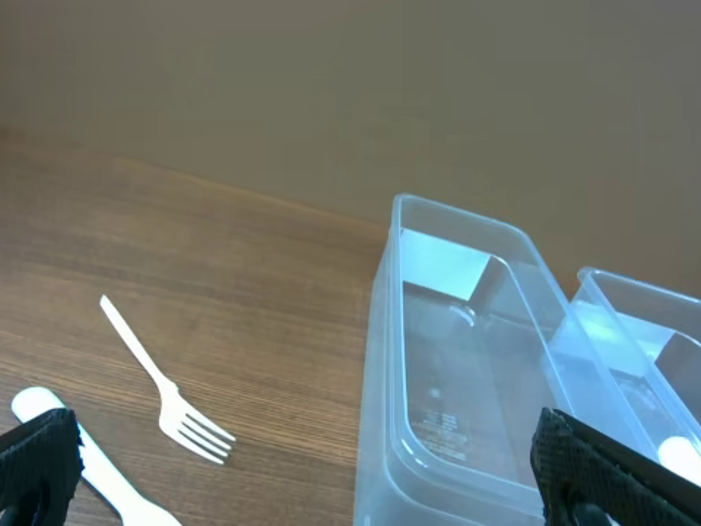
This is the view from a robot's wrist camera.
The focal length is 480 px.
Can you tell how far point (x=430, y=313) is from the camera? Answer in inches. Somewhere near 18.9in.
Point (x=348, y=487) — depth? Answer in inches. Depth: 11.2in.
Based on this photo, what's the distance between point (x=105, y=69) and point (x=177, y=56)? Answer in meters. About 0.091m apart.
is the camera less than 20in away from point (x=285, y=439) yes
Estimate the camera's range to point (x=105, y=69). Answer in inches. 21.3in from the camera.
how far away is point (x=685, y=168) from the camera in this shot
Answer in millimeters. Roughly 604mm.
